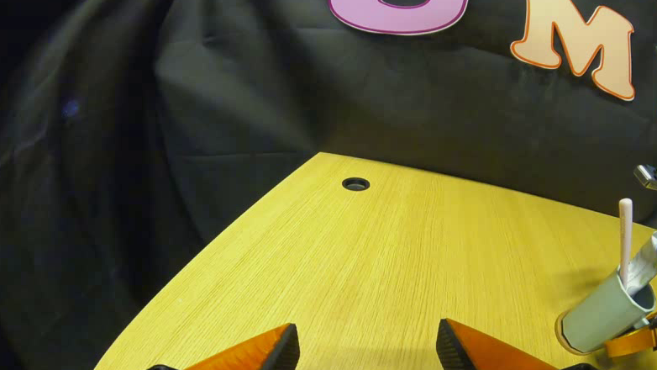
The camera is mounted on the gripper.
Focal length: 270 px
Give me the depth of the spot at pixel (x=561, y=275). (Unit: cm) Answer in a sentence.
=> Looking through the camera, the spot at pixel (x=561, y=275) is about 27.7 cm away.
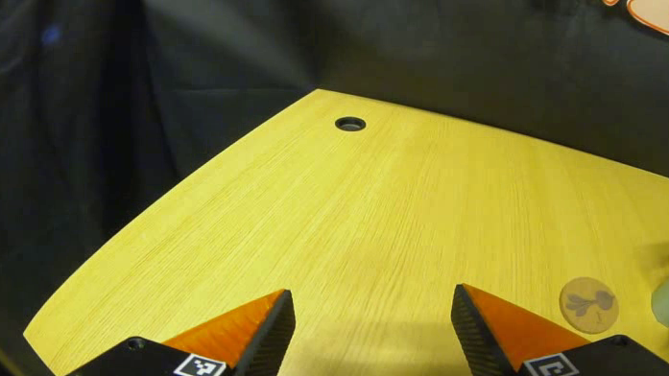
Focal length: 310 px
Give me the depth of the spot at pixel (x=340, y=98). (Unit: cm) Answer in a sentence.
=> Looking through the camera, the spot at pixel (x=340, y=98) is about 62.2 cm away.
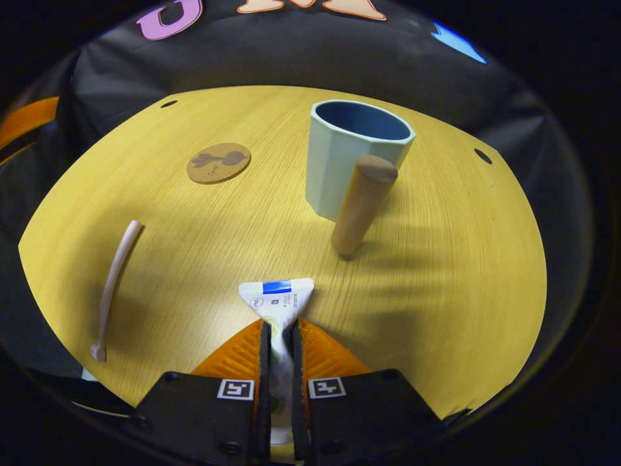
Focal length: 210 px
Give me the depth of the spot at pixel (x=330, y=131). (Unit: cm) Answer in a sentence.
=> Looking through the camera, the spot at pixel (x=330, y=131) is about 11.4 cm away.
